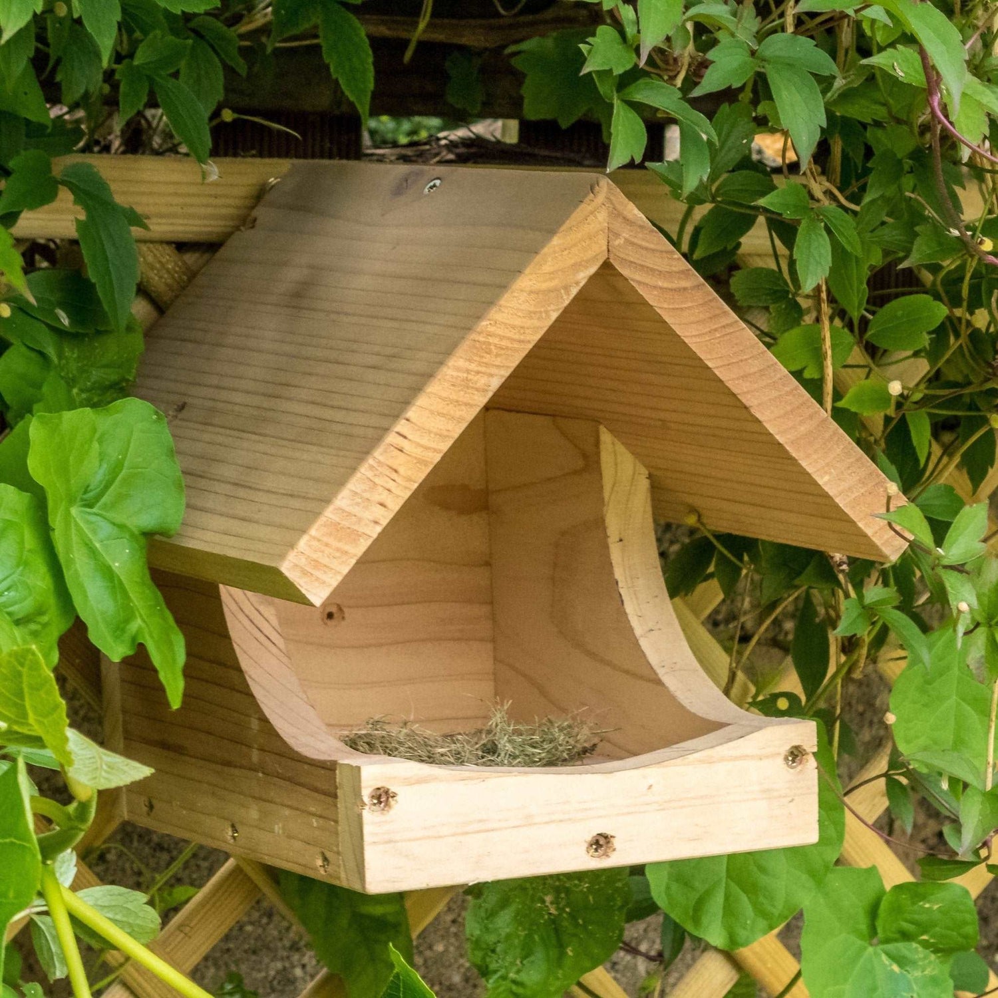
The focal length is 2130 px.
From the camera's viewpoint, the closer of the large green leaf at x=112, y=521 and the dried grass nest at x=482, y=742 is the large green leaf.
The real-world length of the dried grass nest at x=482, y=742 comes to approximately 86 mm.
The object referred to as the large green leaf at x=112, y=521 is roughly 87 mm long.
